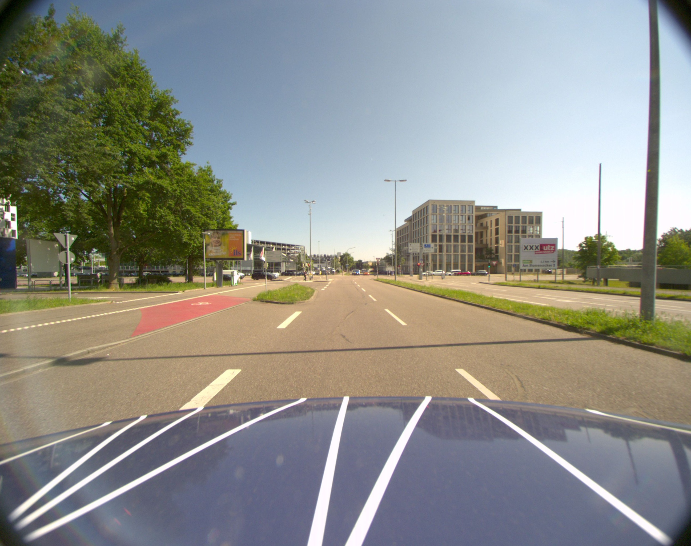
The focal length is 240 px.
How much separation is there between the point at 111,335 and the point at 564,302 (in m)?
19.1

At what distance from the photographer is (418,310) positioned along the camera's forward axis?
9832 millimetres

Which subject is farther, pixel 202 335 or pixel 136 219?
pixel 136 219

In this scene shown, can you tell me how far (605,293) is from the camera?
17466 mm

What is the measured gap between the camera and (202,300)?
14086 mm

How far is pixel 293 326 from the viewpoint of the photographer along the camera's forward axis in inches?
300

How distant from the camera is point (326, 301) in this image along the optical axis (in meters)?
13.9

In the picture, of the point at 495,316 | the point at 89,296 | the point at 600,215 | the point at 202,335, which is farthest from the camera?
the point at 600,215

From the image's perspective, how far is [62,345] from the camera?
19.1ft

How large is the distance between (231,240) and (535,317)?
22.3 meters

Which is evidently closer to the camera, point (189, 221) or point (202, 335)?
point (202, 335)

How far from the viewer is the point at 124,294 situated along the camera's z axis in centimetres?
1693

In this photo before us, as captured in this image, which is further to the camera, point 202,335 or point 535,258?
point 535,258

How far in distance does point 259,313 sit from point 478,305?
9065 millimetres

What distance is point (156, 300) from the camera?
1396cm

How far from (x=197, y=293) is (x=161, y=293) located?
2210mm

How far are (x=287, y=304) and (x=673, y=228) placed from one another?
425 ft

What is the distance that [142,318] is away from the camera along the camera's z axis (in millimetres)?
8969

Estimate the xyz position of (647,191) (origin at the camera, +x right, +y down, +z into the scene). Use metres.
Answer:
(5.99, -1.68, 4.83)

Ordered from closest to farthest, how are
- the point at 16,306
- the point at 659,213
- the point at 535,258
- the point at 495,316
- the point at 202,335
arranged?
1. the point at 659,213
2. the point at 202,335
3. the point at 495,316
4. the point at 16,306
5. the point at 535,258

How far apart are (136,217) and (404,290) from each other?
2501 cm

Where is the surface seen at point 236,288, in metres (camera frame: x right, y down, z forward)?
(-10.09, 1.17, 22.10)

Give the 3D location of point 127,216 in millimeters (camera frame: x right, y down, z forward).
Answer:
(-19029, -5145, 21064)
